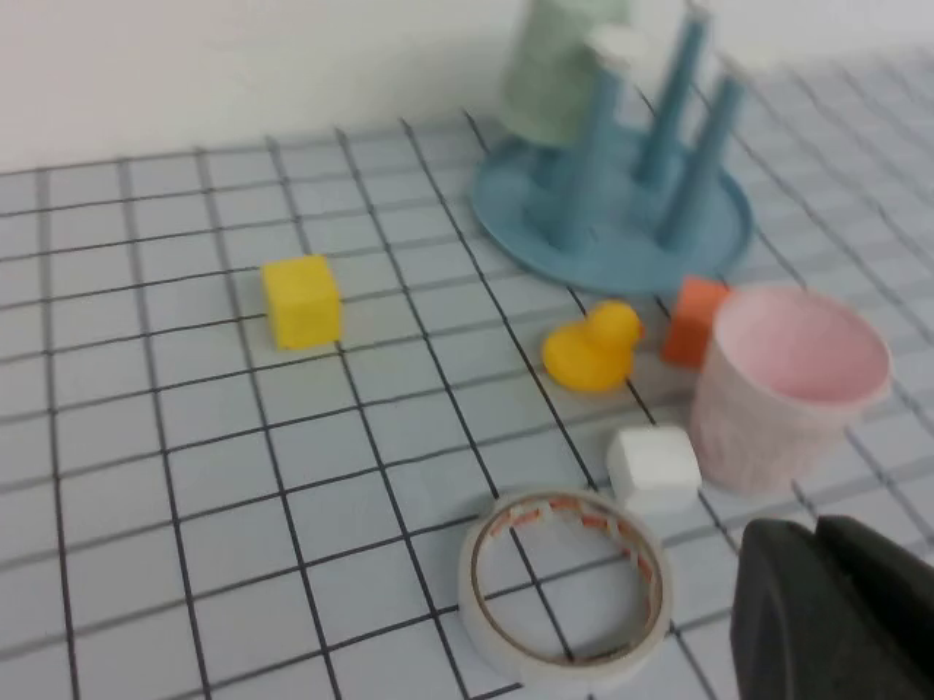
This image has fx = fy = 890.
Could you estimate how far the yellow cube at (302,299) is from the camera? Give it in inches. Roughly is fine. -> 18 inches
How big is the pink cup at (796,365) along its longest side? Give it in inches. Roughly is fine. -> 4 inches
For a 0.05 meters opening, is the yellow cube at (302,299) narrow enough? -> yes
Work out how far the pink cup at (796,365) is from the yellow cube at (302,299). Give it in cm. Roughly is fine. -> 25 centimeters
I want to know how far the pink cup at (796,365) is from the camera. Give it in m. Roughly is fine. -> 0.44 meters
